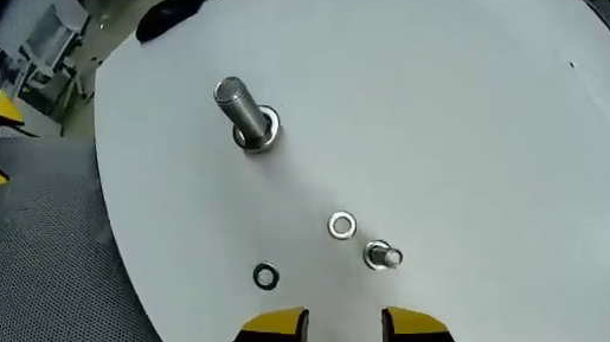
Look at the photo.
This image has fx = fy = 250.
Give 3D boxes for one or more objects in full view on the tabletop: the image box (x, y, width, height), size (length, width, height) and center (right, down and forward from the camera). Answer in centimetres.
large silver bolt: [213, 77, 67, 76], [3.4, 2.5, 6.7], [-3.4, -3.4, 16.1] cm

